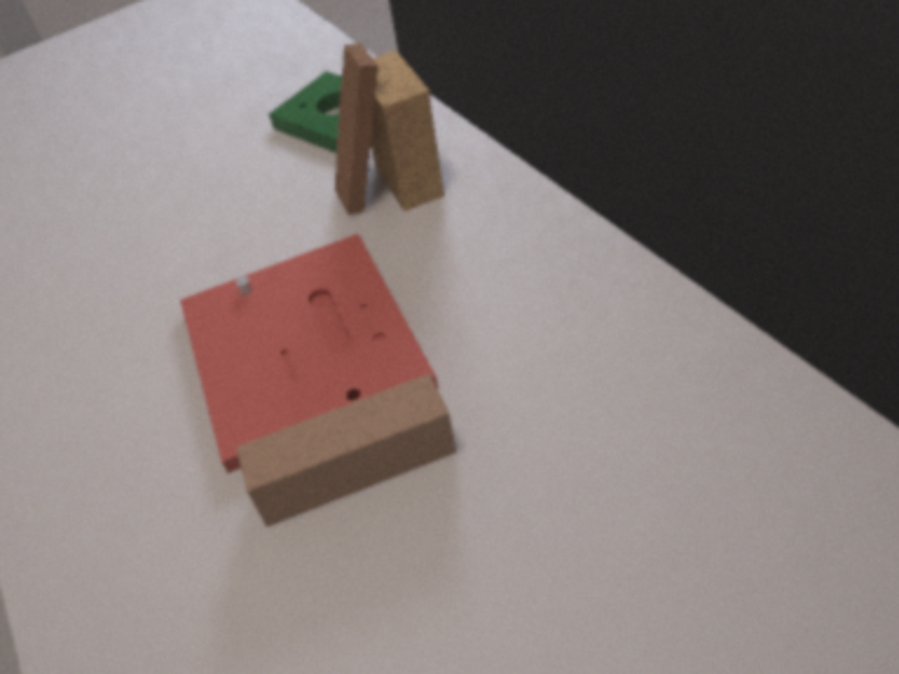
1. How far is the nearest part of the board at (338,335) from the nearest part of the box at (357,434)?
17 mm.
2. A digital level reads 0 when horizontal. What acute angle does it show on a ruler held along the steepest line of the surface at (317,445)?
0 degrees.
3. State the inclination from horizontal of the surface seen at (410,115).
90 degrees.
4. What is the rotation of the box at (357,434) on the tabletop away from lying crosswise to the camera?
22 degrees.
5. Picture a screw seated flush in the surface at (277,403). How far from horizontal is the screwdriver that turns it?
90 degrees.
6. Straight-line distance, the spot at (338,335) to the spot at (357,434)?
129 mm.
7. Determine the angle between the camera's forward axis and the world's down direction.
41 degrees.
